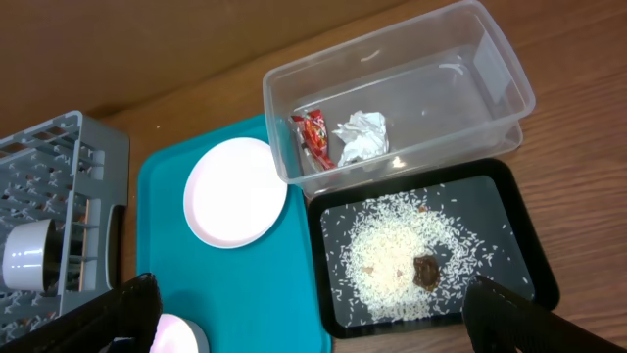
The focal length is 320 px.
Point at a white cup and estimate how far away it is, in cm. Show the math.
Location: (31, 260)
Edge pixels: (30, 289), (33, 222)
Apparent size = √((33 - 30)² + (289 - 222)²) = 67 px
Physical size ≈ 10.3 cm
Distance = focal length × physical size / apparent size = 320 × 10.3 / 67 = 49.2 cm
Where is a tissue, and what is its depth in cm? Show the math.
Location: (362, 133)
Edge pixels: (342, 140), (385, 132)
Apparent size = √((385 - 342)² + (140 - 132)²) = 44 px
Physical size ≈ 6.4 cm
Distance = focal length × physical size / apparent size = 320 × 6.4 / 44 = 46.5 cm
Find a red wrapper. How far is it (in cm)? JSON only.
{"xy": [312, 127], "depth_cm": 51.3}
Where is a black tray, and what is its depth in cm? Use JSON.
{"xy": [477, 181], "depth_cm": 43.2}
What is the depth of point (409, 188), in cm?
45.4
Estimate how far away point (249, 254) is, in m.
0.494
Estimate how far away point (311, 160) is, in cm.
47.9
